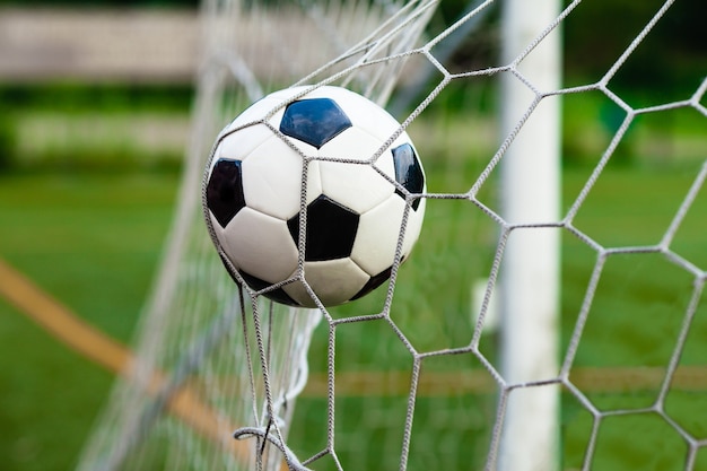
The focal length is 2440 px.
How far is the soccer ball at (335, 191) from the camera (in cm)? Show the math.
Opposite edges: (309, 86), (309, 308)
Actual span ≈ 20.9 cm
Apparent span = 308 − 86 = 222 px
Depth = focal length × actual span ÷ apparent span = 2440 × 20.9 ÷ 222 = 229.7 cm
